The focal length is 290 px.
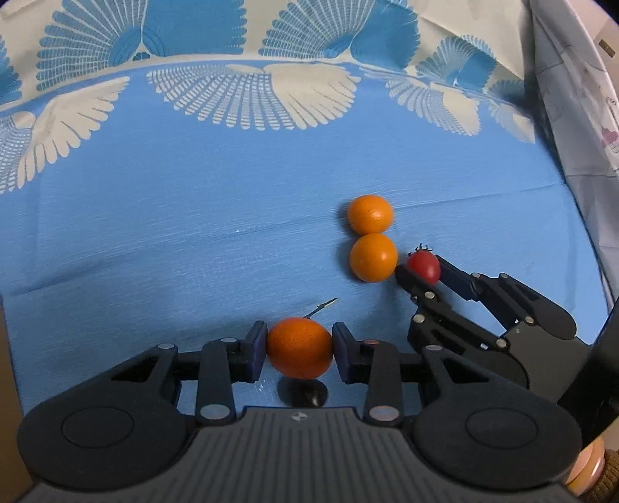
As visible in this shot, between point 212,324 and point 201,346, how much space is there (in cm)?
1.7

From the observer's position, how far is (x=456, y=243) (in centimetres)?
26.6

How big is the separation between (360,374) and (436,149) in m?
0.331

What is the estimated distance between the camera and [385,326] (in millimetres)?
210

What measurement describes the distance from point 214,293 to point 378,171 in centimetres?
19.9

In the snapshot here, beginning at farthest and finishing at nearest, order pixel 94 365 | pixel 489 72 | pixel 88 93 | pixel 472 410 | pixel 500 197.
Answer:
pixel 489 72 > pixel 500 197 > pixel 88 93 > pixel 94 365 > pixel 472 410

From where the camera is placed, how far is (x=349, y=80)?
338mm

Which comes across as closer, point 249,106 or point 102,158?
point 102,158

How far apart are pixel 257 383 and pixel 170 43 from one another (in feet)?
1.204

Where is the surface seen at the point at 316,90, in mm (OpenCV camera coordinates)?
(19, -204, 308)

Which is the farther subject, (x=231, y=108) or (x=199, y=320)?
(x=231, y=108)

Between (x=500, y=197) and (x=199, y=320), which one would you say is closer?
(x=199, y=320)

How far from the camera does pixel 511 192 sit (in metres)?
0.347

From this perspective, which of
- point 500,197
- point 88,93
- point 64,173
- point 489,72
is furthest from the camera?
point 489,72

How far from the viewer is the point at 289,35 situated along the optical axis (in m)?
0.299

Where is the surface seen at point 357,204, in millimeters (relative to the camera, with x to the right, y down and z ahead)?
(46, -44, 229)

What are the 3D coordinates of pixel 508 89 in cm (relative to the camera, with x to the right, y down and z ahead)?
(54.3, -44.4, 50.9)

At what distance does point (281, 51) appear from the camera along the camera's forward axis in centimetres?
31.5

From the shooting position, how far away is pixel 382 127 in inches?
12.24

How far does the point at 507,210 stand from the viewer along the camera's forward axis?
1.062 ft

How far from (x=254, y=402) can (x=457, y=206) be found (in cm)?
28.7

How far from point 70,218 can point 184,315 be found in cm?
13.0

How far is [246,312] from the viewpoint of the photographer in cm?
18.9
